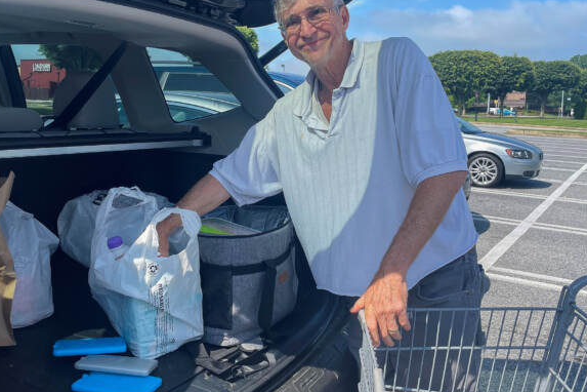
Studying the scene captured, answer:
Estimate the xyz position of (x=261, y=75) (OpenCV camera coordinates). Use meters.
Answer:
(-0.17, -0.65, 2.72)

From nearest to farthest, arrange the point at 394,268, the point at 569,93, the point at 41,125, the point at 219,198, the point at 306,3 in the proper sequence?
the point at 394,268, the point at 306,3, the point at 219,198, the point at 41,125, the point at 569,93

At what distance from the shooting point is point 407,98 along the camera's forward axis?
5.20 ft

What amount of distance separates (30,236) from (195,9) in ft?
4.16

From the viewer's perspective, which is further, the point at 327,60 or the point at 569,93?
the point at 569,93

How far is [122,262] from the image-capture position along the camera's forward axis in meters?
1.74

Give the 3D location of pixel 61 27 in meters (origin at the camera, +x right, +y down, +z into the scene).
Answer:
(-1.11, -0.81, 2.35)

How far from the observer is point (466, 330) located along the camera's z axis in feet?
5.68

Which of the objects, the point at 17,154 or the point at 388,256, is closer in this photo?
the point at 388,256

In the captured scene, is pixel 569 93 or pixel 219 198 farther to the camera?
pixel 569 93

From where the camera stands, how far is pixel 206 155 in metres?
3.09

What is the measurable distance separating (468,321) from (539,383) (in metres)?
0.26

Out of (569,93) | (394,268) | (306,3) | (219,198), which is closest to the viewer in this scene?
(394,268)

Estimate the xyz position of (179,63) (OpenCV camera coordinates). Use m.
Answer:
(-0.72, -0.83, 3.12)

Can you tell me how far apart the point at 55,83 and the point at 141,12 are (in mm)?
1330

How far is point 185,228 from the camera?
5.84 feet

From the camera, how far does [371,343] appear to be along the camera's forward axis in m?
1.33

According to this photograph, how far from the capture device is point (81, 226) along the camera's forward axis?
2.61 metres

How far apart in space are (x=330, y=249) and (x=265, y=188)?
43cm

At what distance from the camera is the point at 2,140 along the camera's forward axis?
87.6 inches

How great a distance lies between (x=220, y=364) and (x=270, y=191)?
0.69m

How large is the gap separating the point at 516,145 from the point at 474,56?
65386mm

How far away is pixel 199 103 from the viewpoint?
326 cm
